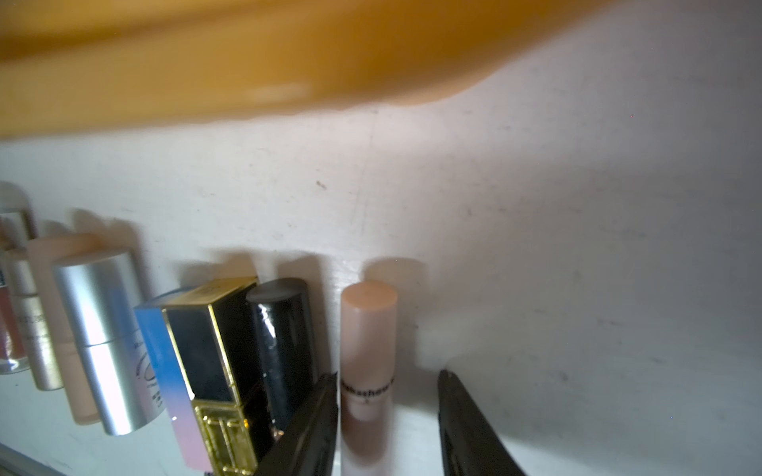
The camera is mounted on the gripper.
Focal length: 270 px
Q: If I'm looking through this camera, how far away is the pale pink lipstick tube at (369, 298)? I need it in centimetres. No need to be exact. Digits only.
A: 8
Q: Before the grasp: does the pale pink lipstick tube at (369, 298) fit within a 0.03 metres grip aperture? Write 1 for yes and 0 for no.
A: 1
